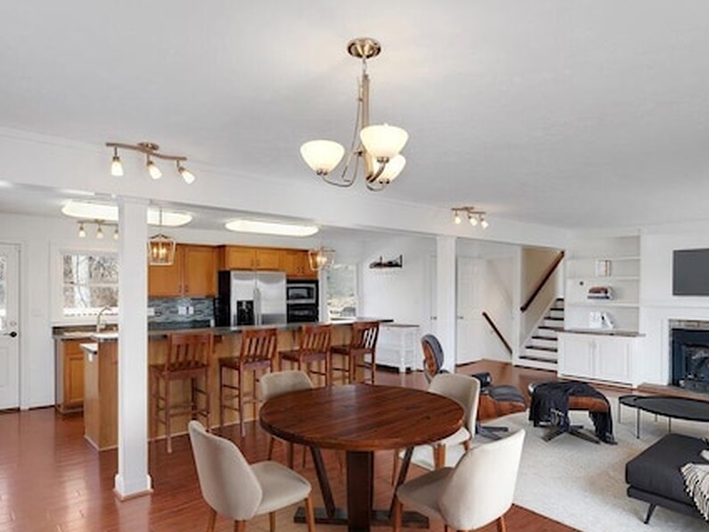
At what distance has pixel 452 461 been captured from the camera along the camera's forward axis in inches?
149

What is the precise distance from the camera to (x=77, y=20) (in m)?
1.85

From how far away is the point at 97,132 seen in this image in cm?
304

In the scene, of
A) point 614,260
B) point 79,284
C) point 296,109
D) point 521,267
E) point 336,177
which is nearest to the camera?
point 296,109

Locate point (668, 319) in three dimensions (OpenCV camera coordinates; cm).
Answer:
(456, 79, 684)

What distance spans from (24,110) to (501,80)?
8.25 ft

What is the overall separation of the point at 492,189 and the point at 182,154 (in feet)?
9.31

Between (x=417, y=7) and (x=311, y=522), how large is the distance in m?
2.33

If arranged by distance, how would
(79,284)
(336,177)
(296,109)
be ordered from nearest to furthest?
(296,109)
(336,177)
(79,284)

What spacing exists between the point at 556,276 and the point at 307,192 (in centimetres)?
655

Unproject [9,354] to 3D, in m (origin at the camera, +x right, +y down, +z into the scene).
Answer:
(-4.06, 1.06, 5.67)

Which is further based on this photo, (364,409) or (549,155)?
(549,155)

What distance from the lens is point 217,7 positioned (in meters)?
1.75

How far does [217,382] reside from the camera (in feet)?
16.5

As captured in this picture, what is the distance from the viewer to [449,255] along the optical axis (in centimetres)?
573

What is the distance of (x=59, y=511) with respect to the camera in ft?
10.0

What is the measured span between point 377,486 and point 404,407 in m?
1.00

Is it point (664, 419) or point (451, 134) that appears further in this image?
point (664, 419)

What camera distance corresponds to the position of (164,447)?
435 cm

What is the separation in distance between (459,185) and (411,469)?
2562mm

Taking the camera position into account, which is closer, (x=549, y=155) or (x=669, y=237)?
(x=549, y=155)

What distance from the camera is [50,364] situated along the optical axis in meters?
5.93

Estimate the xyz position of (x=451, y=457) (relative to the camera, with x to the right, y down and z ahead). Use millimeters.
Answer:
(804, 1594, 3853)
